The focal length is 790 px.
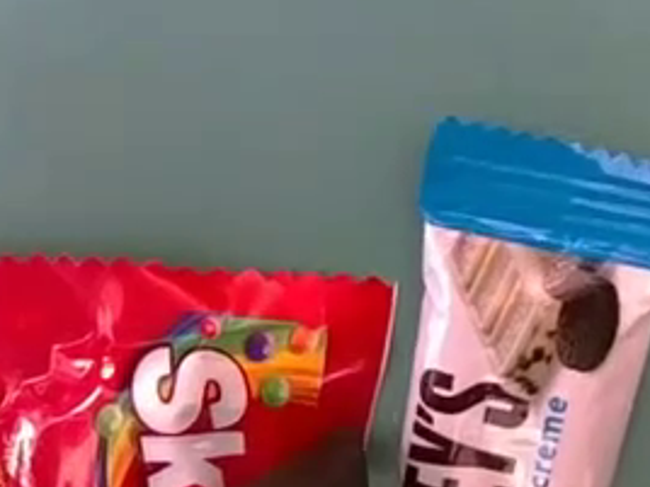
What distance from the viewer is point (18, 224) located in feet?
0.369

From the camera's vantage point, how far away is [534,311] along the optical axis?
0.303 ft

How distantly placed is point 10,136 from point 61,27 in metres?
0.016

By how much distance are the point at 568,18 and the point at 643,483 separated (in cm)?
6.1

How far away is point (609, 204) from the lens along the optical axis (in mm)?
88

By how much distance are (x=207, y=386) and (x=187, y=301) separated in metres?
0.012

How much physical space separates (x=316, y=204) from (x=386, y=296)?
0.015 meters

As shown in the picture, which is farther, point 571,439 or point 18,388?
point 18,388

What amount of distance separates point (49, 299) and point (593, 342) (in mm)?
72

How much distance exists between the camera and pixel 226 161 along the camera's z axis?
0.335 ft

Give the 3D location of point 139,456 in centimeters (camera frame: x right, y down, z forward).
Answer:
(-2.5, 3.0, 11.4)

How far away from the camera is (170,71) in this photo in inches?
3.97

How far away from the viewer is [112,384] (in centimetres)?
11.3

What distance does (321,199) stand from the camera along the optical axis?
101 millimetres

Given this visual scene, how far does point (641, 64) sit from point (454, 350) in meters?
0.040

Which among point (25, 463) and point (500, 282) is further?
point (25, 463)

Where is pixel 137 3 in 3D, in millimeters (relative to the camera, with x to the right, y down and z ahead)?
(-21, -27, 100)

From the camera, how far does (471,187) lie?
92mm

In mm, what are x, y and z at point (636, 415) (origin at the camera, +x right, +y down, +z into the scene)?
(41, 22, 97)

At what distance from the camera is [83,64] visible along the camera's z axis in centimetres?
10.4
